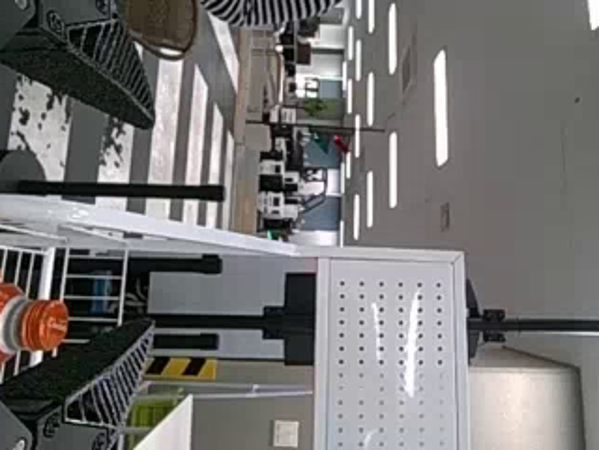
How far from the camera would you say the surface at column 98, row 194 is?
(a) 1.7 meters
(b) 0.9 meters
(c) 0.5 meters
Answer: (a)
For this photo, is the surface at column 532, row 389 or the surface at column 182, row 77 closer to the camera?
(a) the surface at column 182, row 77
(b) the surface at column 532, row 389
Answer: (b)
Taking depth into account, what's the distance between the surface at column 160, row 325 and the surface at column 182, row 77?
(a) 3.2 meters
(b) 4.7 meters
Answer: (a)
Which of the surface at column 461, row 171 and the surface at column 219, row 64 is at the front, depth-wise?
(a) the surface at column 219, row 64
(b) the surface at column 461, row 171
Answer: (b)
Let me know the depth of the surface at column 418, row 310.
(a) 0.8 meters
(b) 0.5 meters
(c) 1.1 meters
Answer: (b)
Can you tell how far the surface at column 160, row 325 is from the camera?
(a) 5.4 meters
(b) 10.7 meters
(c) 2.7 meters
(d) 1.4 meters
Answer: (d)
The surface at column 532, row 389 and the surface at column 219, row 64: distance?
(a) 5.1 meters
(b) 7.8 meters
(c) 3.3 meters
Answer: (a)
